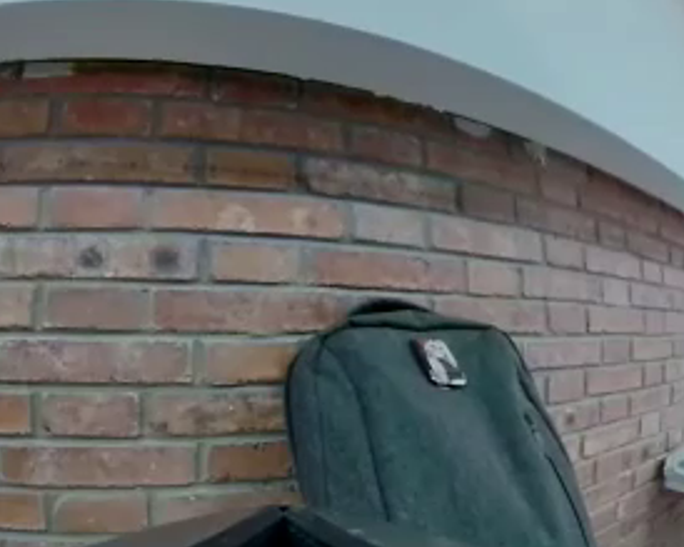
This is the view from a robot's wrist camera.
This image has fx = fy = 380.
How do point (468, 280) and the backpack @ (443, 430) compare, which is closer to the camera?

The backpack @ (443, 430).

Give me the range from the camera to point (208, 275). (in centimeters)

40.1 centimetres.

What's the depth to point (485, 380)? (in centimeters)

37.3 centimetres.

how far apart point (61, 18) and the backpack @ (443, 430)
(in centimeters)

52.3 centimetres.

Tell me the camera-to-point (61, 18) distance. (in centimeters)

27.4 centimetres.

